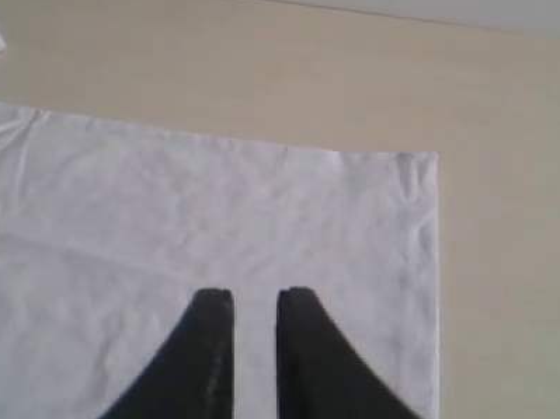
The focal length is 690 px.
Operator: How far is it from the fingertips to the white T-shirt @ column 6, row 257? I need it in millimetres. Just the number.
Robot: 348
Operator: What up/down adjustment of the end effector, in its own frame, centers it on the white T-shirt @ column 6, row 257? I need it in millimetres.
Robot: 140 down
